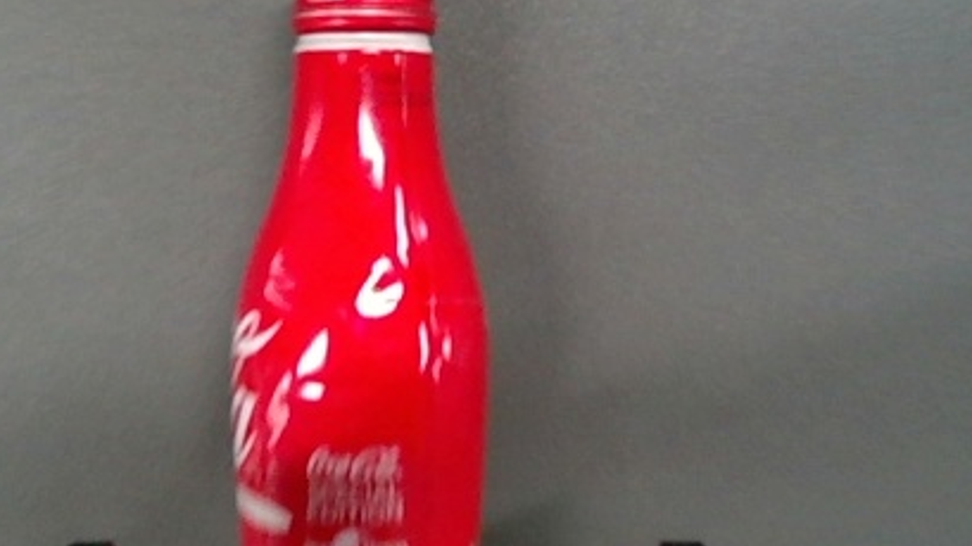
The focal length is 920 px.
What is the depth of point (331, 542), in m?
0.160
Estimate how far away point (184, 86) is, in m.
0.206
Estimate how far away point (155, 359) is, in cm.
21.2
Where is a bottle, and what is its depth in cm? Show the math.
Location: (362, 437)
Endpoints: (231, 372), (486, 372)
Span in pixels = 486 - 231 = 255 px
Actual span: about 4.7 cm
Distance = focal length * actual span / span in pixels = 920 * 4.7 / 255 = 17.0 cm
